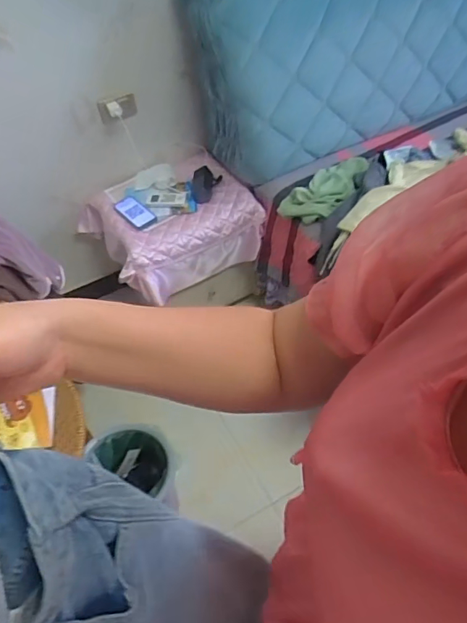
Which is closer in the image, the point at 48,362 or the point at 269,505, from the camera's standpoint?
the point at 48,362

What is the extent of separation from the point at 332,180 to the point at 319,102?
0.226m

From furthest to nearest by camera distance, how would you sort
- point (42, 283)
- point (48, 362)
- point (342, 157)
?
point (342, 157), point (42, 283), point (48, 362)

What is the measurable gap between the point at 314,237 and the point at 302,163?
0.926 feet

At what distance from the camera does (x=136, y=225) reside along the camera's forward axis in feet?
4.940

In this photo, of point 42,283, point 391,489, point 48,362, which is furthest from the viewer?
point 42,283

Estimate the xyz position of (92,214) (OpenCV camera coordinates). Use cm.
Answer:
(-48.8, -33.8, 167.3)

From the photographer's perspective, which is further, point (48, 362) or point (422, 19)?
point (422, 19)

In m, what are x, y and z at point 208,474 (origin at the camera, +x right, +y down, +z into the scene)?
(-0.067, 0.434, 1.281)

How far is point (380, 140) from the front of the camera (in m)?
1.597

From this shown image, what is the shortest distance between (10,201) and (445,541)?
161.4cm

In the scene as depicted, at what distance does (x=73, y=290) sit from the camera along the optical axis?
5.993 feet

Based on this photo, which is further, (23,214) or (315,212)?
(23,214)

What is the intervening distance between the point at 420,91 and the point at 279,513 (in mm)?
1365

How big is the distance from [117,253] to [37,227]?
11.85 inches

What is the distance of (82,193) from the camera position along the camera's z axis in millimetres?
1628

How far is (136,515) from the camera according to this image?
17.20 inches

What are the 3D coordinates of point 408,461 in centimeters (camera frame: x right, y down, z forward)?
(9.3, 8.0, 25.7)

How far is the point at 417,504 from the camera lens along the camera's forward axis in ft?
0.795

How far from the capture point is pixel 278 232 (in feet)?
5.149

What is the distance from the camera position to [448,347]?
0.865 feet

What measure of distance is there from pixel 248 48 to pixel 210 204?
460 millimetres

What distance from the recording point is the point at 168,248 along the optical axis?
1493 millimetres
